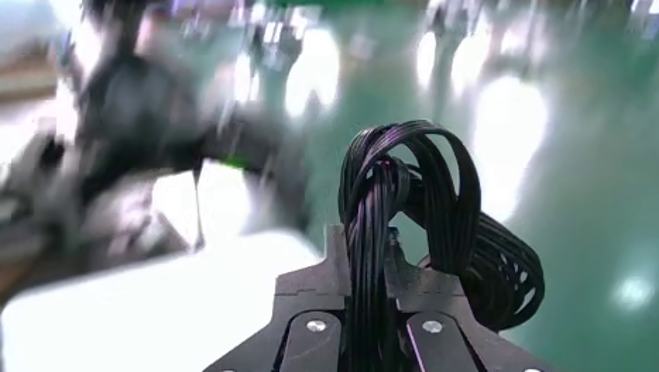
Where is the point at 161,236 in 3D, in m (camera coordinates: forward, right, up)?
(1.766, -0.486, -0.147)

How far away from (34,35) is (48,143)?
0.256 metres

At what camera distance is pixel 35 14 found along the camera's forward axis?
521mm

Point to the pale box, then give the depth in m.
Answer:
(129,364), 0.929 m

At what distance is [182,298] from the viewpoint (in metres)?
1.089

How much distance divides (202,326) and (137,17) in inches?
28.21

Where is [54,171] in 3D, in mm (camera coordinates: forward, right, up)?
(309, -139, 7)

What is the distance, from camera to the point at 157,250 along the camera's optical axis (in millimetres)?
1710

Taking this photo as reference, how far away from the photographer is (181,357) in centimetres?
94.4

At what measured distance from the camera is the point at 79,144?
1.077ft

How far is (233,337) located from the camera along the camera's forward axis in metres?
0.988

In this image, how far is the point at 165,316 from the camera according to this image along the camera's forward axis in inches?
40.87

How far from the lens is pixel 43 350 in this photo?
3.132 ft
